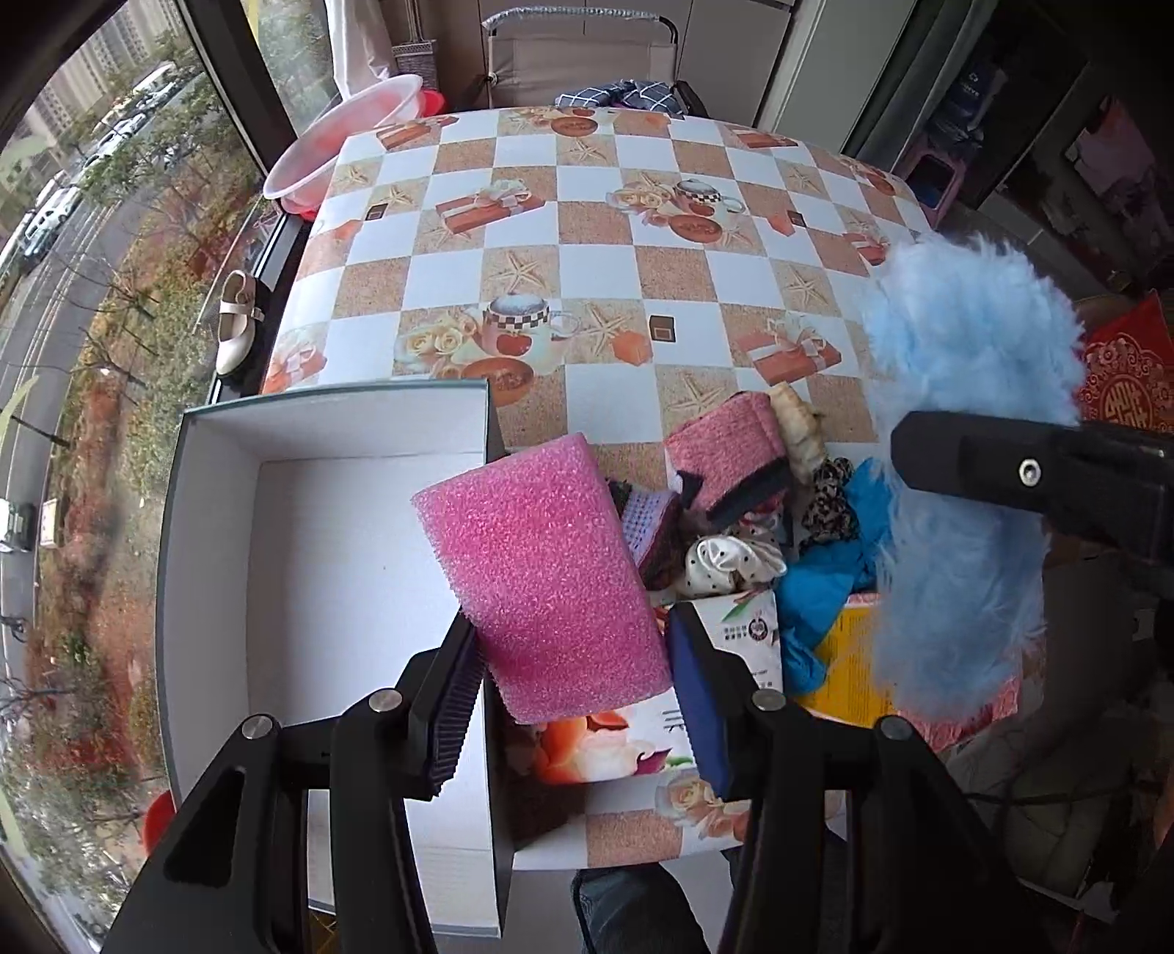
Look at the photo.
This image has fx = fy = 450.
With respect to the pink foam sponge, is the white box located at (x=303, y=584) on the right or the left as seen in the photo? left
To get the white box located at (x=303, y=584) over to the pink foam sponge, would it have to move closer to the camera or farther from the camera? closer
In the frame, is the pink foam sponge to the right or to the left of the blue cloth located at (x=817, y=584)? left
